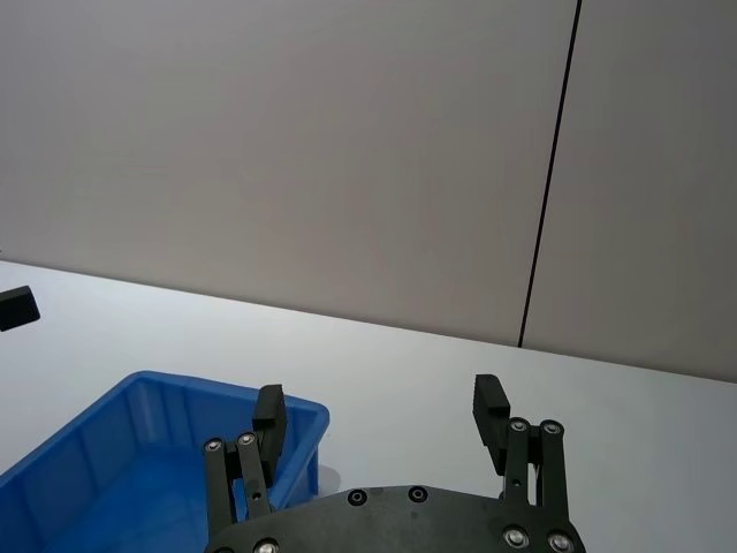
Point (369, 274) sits 23 inches from the camera.
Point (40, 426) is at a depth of 17 inches.
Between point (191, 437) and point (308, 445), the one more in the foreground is point (308, 445).
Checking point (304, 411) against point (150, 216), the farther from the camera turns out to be point (150, 216).
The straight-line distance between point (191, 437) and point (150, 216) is 16 inches.
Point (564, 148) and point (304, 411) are 15 inches apart.
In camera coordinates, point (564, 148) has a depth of 18 inches.
